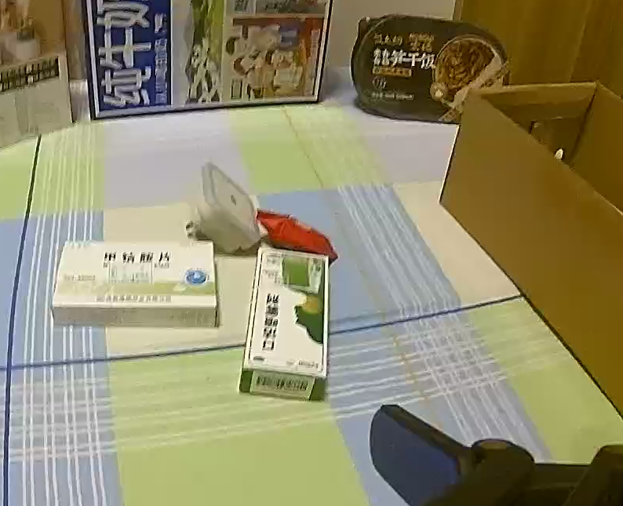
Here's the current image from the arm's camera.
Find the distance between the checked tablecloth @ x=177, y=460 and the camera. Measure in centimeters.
32.6
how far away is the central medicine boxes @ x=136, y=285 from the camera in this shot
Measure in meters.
0.393
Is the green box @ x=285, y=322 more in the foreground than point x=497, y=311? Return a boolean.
true
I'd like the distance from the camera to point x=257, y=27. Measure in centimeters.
58.8
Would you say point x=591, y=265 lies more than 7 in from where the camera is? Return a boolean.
true
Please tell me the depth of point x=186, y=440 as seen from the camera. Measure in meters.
0.337
